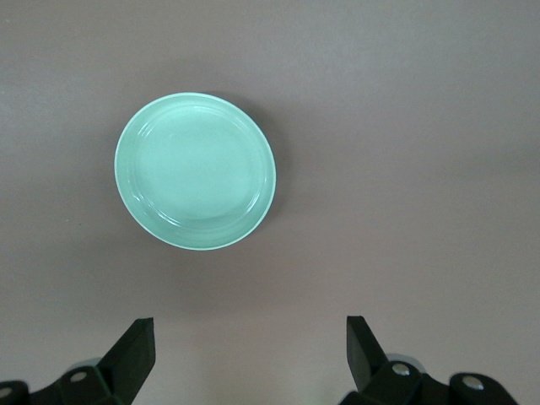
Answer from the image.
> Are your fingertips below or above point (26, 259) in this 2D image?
The fingertips appear below point (26, 259) in the 2D image.
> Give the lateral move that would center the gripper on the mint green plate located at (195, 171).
86 mm to the left, approximately.
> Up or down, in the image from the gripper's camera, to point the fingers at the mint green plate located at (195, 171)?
Up, toward the mint green plate located at (195, 171).
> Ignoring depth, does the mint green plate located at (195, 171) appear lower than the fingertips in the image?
No.
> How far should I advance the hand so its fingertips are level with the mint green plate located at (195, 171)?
About 269 mm along the axis.
